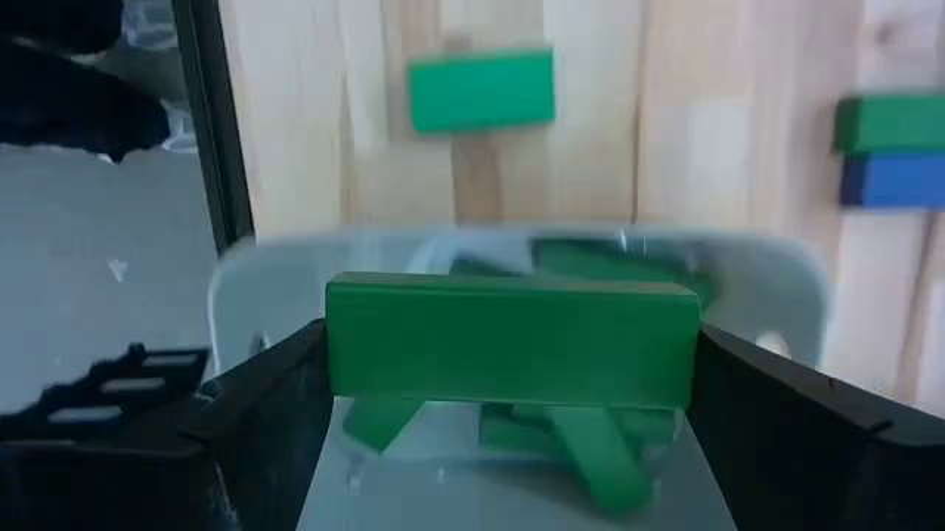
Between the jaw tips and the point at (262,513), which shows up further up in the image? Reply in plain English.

The jaw tips are further up in the image.

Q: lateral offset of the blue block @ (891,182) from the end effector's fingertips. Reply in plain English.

About 16.5 cm to the right.

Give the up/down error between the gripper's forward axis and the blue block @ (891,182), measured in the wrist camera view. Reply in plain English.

Shift 1.7 cm up to line up.

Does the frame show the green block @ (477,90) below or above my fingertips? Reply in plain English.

The green block @ (477,90) appears above the fingertips in the frame.

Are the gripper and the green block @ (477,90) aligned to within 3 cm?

no

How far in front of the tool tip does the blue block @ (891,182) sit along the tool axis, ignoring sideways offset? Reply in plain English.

10.2 cm more.

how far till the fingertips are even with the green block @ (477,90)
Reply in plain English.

Around 11.5 cm forward.

